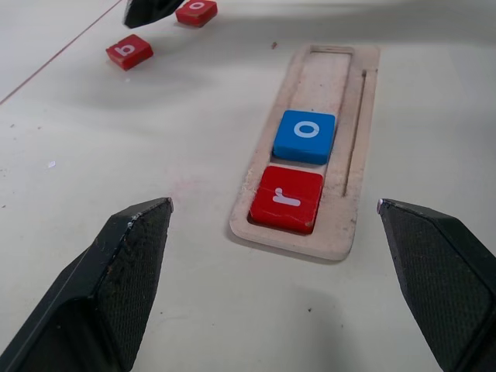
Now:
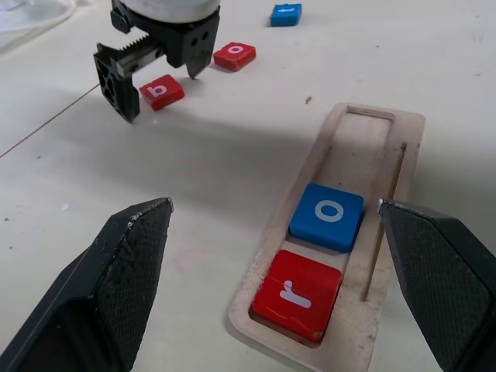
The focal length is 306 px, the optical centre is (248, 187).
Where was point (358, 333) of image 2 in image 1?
[342, 220]
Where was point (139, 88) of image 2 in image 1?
[106, 50]
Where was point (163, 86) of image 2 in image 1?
[130, 45]
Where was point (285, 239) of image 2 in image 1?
[270, 160]
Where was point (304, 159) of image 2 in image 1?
[277, 95]
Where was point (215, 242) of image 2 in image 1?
[207, 171]
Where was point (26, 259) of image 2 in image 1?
[26, 211]
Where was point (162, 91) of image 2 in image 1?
[130, 50]
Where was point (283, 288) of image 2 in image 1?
[275, 194]
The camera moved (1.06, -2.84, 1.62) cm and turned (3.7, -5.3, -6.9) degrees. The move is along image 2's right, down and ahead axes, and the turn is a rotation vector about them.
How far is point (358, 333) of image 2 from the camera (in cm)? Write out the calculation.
In image 1: (342, 220)
Lens distortion: small
With the camera's turn undone = (342, 220) rotated by (-3.7, 5.3, 6.9) degrees = (369, 255)
Parallax in y = 255 − 333 = -78 px
Pixels from centre = 255 − 187 = 68 px
Depth = (focal length × move down − pixels from centre × move ahead) ÷ parallax = (306 × (-2.84) − 68 × 1.62) ÷ (-78) = (-869.04 − 110.16) ÷ (-78) = -979.2 ÷ (-78) = 12.6 cm
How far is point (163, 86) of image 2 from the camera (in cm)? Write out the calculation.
In image 1: (130, 45)
Lens distortion: small
With the camera's turn undone = (130, 45) rotated by (-3.7, 5.3, 6.9) degrees = (180, 61)
Parallax in y = 61 − 86 = -25 px
Pixels from centre = 61 − 187 = -126 px
Depth = (focal length × move down − pixels from centre × move ahead) ÷ parallax = (306 × (-2.84) − (-126) × 1.62) ÷ (-25) = (-869.04 − (-204.12)) ÷ (-25) = -664.92 ÷ (-25) = 26.6 cm
